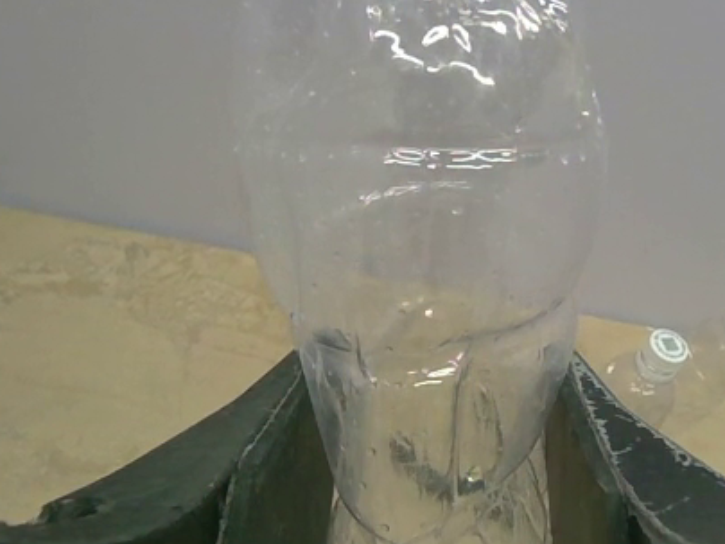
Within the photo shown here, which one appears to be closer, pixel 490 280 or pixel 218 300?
pixel 490 280

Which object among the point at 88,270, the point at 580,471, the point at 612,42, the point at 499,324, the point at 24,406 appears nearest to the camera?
the point at 580,471

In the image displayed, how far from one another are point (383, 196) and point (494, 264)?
0.02m

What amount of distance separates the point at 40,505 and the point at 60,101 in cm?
32.3

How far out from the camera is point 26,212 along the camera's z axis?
2.536ft

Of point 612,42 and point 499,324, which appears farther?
point 612,42

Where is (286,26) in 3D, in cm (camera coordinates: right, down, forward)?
(-1.0, -3.3, 10.3)

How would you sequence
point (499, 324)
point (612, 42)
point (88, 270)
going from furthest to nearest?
point (88, 270)
point (612, 42)
point (499, 324)

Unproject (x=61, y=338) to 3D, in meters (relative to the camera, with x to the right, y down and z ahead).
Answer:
(-0.245, 0.054, 0.693)

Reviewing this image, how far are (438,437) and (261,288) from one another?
668 millimetres

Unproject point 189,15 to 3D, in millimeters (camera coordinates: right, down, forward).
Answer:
(-132, -200, 619)

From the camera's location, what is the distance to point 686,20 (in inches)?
22.58

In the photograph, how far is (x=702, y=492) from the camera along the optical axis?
0.07m

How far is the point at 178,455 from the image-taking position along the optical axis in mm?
97

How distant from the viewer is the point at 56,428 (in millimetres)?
640

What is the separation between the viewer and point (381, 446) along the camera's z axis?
0.11 m

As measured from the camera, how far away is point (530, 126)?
0.10 meters

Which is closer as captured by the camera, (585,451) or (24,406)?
(585,451)

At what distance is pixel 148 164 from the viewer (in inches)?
28.85

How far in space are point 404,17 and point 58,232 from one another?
726mm

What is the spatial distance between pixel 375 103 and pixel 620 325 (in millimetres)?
793

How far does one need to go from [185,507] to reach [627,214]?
71.2cm

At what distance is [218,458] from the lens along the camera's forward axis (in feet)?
0.30
